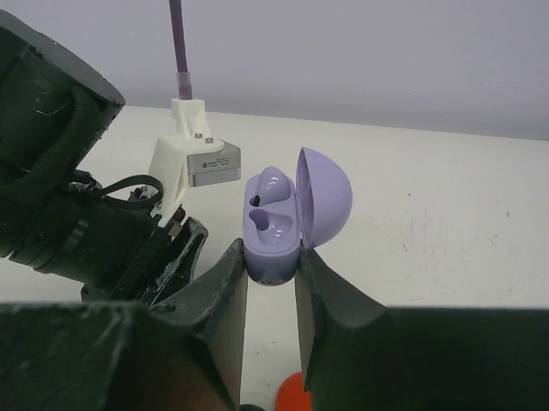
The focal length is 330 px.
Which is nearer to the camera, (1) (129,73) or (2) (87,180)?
(2) (87,180)

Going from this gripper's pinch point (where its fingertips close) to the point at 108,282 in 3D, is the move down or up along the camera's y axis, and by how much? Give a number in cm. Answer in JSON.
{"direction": "down", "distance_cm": 3.0}

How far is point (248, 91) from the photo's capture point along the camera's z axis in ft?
2.068

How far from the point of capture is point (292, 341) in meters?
0.296

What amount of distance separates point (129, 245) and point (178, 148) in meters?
0.068

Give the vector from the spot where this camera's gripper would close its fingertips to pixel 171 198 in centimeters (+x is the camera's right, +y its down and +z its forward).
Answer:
(-6.4, -2.4, 6.1)

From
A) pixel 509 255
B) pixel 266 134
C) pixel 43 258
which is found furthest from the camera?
pixel 266 134

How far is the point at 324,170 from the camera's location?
0.117 metres

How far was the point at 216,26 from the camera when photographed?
56.8 centimetres

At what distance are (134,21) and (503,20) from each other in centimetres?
59.6

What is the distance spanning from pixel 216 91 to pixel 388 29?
1.056ft

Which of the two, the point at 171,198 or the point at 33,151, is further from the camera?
the point at 171,198

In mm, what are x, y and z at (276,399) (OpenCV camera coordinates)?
(1, 146, 252)

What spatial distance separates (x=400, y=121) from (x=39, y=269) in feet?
1.894

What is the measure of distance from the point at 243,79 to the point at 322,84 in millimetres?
148

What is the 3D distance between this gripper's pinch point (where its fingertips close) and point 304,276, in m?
0.043

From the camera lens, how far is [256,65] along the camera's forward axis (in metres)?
0.595

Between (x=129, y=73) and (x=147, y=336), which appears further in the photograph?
(x=129, y=73)

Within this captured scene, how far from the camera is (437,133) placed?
1.853ft

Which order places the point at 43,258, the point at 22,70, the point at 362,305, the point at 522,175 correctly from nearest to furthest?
the point at 362,305 < the point at 22,70 < the point at 43,258 < the point at 522,175

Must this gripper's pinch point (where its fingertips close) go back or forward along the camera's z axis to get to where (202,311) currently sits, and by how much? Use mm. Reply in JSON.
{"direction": "back", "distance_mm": 76}

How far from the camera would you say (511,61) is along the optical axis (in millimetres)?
500

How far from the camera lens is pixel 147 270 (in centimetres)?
21.5

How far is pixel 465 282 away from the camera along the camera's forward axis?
13.27 inches

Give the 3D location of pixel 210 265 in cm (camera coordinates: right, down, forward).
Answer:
(-7.1, 6.3, 36.3)

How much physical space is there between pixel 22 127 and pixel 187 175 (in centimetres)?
8.6

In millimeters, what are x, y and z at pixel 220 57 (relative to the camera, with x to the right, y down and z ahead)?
(-101, -272, 602)
